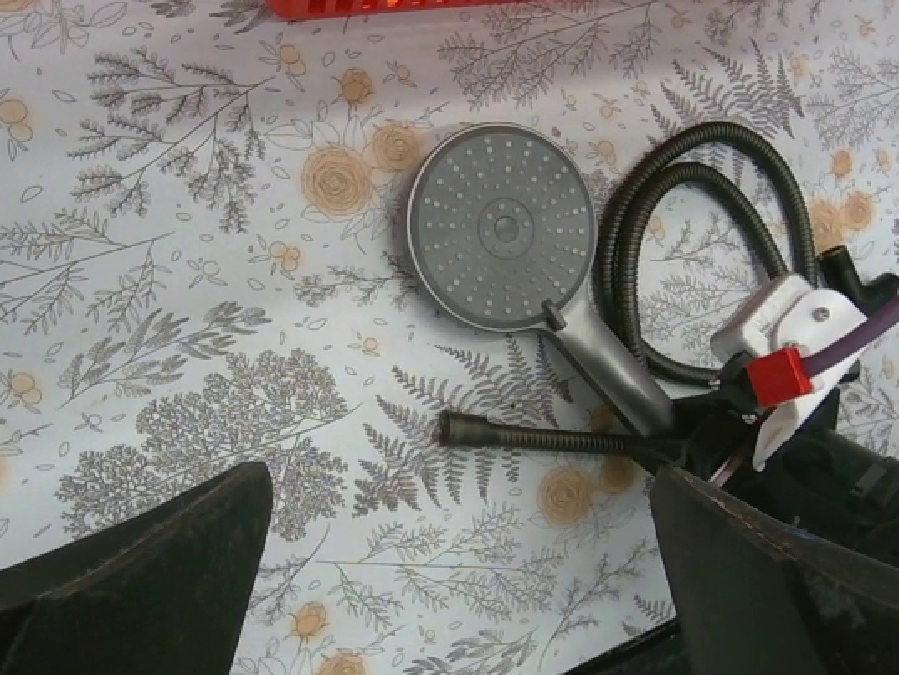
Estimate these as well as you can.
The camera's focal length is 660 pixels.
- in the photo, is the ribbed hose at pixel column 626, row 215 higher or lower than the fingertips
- higher
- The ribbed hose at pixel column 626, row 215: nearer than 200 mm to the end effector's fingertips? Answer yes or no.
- no
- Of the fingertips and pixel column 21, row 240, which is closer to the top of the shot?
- pixel column 21, row 240
